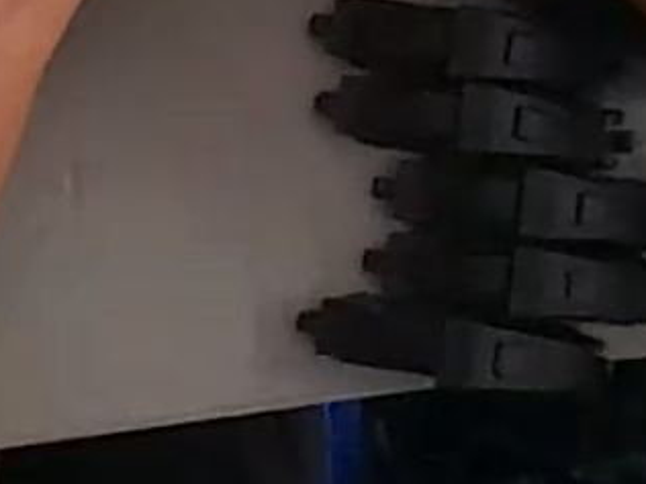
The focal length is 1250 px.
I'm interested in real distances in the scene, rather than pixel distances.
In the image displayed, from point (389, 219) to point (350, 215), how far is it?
0.011 m

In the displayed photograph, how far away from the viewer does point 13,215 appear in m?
0.345

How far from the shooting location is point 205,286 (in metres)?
0.349

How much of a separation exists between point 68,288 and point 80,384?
27mm

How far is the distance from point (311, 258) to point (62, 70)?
0.087 m

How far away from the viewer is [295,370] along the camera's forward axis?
34.6 cm

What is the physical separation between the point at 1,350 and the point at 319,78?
0.116m

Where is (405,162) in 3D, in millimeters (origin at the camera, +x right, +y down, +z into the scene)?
(22, -22, 340)

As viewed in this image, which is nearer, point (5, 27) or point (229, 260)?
point (5, 27)

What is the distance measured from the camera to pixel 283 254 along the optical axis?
1.138ft

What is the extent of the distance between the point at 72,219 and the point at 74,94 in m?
0.035

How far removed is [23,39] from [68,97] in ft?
0.246

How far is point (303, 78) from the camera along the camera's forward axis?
1.129 ft

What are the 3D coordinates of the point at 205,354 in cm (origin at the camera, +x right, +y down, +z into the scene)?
(-3.3, 3.1, 34.8)

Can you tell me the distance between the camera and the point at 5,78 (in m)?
0.273

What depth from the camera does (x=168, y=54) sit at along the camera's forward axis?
34.6 cm

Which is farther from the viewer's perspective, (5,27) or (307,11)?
(307,11)

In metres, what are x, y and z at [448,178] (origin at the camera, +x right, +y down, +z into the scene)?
(0.033, -0.017, 0.337)

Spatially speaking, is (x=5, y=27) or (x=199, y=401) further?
(x=199, y=401)

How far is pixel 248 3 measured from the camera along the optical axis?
34.3cm

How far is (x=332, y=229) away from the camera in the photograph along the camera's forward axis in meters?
0.344
